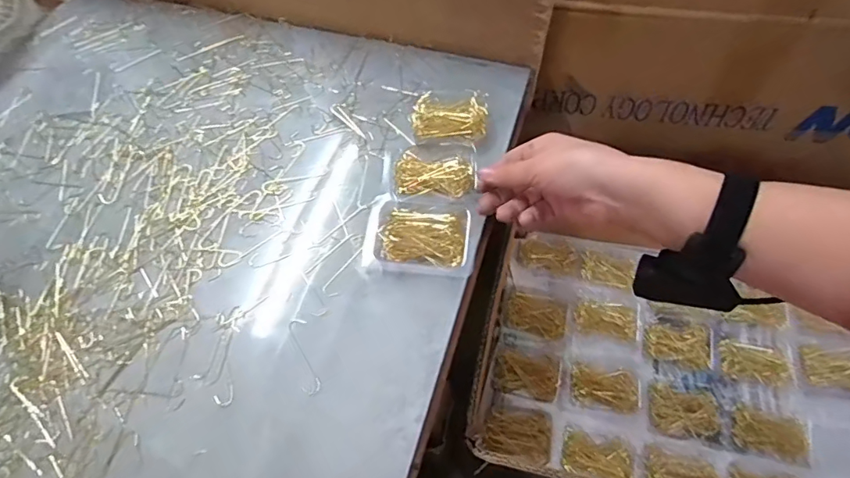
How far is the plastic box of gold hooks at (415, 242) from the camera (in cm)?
42.0
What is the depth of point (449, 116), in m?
0.473
